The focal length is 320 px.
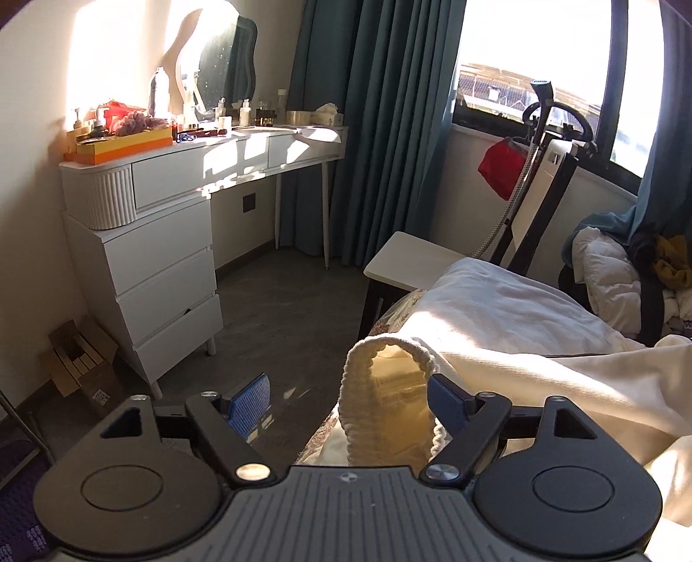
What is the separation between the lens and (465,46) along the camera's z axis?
1.163 metres

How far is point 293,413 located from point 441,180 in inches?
48.98

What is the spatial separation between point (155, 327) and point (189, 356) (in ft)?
1.192

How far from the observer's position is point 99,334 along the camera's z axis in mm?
863

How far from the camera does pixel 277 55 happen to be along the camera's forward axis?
124.8 cm

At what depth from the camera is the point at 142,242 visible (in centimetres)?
70.2

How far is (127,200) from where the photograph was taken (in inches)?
24.23

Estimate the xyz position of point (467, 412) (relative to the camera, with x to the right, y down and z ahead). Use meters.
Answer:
(0.040, 0.038, 0.101)

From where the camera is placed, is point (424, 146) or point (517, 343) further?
point (424, 146)

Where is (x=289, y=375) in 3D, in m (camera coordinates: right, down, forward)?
(-0.223, 0.279, 1.177)

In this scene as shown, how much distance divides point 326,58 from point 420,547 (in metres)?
1.796

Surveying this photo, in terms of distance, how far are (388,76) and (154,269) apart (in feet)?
4.250

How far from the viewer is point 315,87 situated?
4.634 feet

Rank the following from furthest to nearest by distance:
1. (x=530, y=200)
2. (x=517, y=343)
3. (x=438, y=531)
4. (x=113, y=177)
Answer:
(x=530, y=200) > (x=113, y=177) > (x=517, y=343) > (x=438, y=531)

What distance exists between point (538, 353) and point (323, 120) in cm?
135.4

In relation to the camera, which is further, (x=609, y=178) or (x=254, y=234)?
(x=254, y=234)

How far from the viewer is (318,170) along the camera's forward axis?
159.0 cm

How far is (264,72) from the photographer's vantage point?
4.044ft

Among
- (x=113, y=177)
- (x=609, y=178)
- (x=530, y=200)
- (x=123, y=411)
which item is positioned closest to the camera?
(x=123, y=411)

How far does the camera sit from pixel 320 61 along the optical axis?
4.350ft

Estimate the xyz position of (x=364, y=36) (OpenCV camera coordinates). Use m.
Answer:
(0.074, -1.292, 1.189)

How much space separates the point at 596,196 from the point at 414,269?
1033 millimetres

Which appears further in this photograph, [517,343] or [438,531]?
[517,343]
